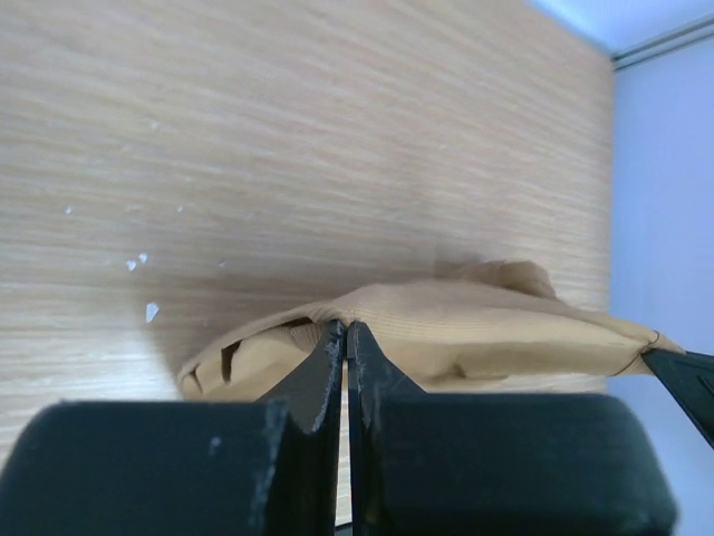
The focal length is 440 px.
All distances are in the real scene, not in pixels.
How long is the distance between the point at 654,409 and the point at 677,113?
0.519 m

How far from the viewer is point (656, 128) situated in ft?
2.547

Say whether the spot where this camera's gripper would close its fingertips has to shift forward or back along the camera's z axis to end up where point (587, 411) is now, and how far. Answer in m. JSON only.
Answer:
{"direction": "back", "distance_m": 0.116}

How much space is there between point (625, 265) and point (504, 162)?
371mm

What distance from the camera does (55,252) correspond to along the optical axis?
324mm

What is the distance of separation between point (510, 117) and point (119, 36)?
1.632 feet

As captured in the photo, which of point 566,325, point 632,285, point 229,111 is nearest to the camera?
point 566,325

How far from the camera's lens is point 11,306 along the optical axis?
1.013 feet

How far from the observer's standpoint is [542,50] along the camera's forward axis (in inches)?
26.56

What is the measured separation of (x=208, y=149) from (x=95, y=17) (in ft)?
0.412

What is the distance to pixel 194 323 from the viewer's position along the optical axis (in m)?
0.380

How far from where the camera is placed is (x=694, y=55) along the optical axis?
2.422 feet

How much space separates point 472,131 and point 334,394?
1.848 ft

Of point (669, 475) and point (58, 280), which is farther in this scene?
point (669, 475)

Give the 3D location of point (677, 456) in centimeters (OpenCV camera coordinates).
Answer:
(54.3, 31.5, 73.5)

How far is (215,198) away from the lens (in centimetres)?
39.1

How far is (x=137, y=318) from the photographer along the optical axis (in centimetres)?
35.5

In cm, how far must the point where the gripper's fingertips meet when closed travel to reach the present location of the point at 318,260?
30.4

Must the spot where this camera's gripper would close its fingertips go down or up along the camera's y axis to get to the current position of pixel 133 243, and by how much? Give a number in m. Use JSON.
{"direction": "up", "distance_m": 0.040}

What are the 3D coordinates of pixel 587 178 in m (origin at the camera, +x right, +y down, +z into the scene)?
(0.392, -0.158, 0.743)

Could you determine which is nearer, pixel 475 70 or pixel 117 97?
pixel 117 97

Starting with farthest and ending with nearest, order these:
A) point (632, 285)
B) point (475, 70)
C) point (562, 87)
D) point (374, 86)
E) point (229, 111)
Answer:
point (632, 285) > point (562, 87) > point (475, 70) > point (374, 86) > point (229, 111)

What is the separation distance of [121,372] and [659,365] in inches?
16.48

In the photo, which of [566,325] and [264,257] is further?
[264,257]

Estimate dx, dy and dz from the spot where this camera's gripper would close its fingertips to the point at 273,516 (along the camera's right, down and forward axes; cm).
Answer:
(-0.3, 0.1, -11.6)

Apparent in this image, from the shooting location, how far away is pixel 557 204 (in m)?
0.691

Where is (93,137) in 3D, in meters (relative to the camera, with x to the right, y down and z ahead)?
(-0.206, -0.103, 0.337)
